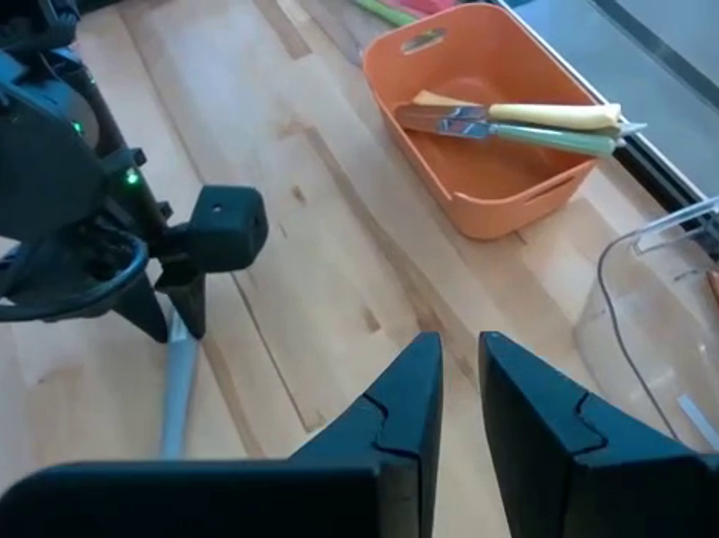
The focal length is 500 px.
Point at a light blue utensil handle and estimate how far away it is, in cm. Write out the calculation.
Position in the image: (580, 143)
Edges: (493, 128), (614, 148)
Size in pixels = √((614 − 493)² + (148 − 128)²) = 123 px
Actual size ≈ 10.2 cm
Depth = focal length × actual size / size in pixels = 500 × 10.2 / 123 = 41.5 cm
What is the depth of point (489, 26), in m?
0.465
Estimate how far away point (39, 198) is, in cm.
23.4
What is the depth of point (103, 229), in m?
0.287
